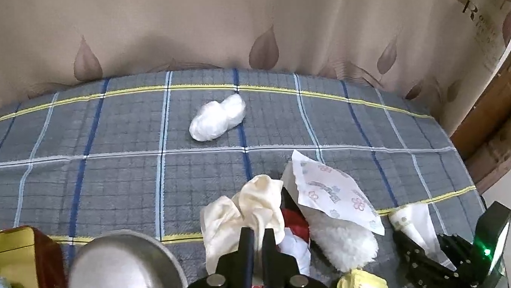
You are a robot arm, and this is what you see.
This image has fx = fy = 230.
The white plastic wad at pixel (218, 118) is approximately 4.4 cm in width.
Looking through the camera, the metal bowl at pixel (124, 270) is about 14.9 cm away.
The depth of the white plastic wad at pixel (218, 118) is 26.9 cm.
